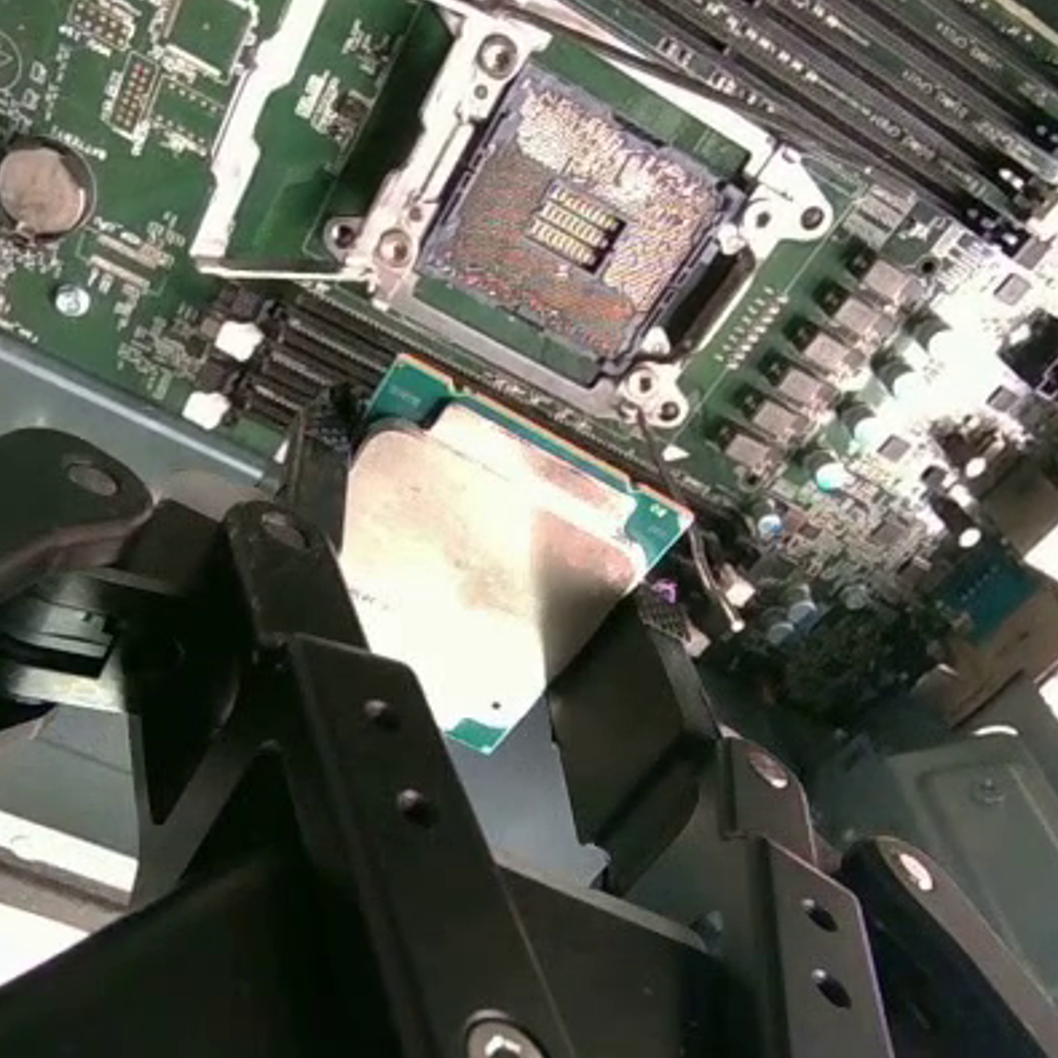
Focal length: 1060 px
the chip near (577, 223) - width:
5.8 cm
